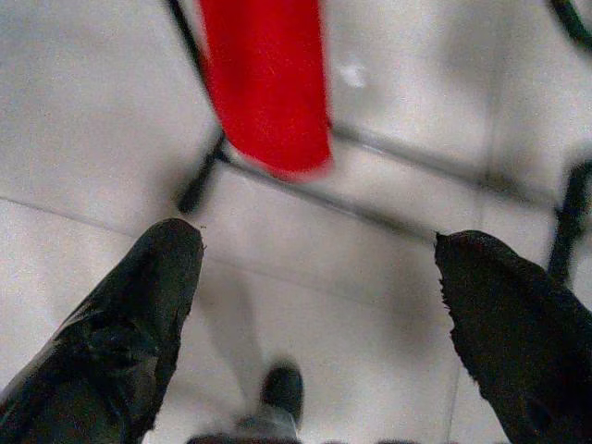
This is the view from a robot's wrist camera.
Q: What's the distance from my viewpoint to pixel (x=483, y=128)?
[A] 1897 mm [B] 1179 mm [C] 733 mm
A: C
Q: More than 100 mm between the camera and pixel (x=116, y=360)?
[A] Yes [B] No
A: B
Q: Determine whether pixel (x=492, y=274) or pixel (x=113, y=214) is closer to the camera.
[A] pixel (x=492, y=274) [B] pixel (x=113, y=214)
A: A
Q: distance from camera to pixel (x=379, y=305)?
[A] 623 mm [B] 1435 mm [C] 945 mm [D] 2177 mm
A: A
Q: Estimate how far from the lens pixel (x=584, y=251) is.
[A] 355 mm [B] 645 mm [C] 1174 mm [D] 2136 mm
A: B
